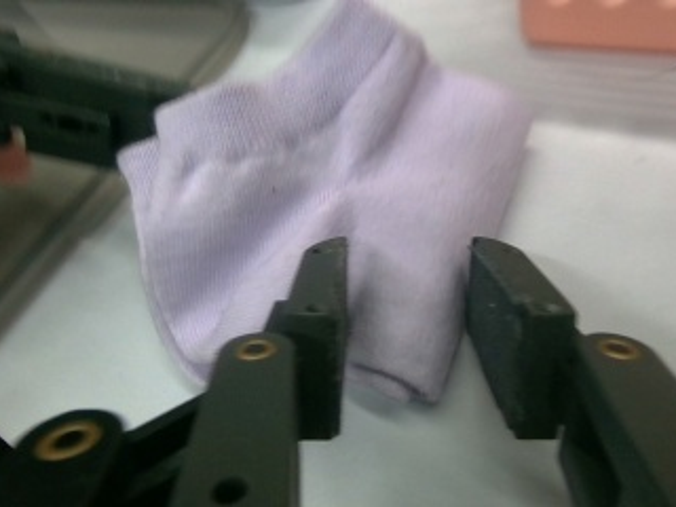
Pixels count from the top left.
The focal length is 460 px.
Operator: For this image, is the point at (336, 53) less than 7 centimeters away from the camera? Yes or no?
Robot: no
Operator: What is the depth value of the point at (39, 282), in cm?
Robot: around 17.3 centimeters
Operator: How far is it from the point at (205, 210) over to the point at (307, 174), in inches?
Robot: around 1.0 inches
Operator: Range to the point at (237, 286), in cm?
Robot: around 11.8 centimeters
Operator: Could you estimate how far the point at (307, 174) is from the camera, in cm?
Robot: around 11.9 centimeters
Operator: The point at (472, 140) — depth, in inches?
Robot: around 4.2 inches
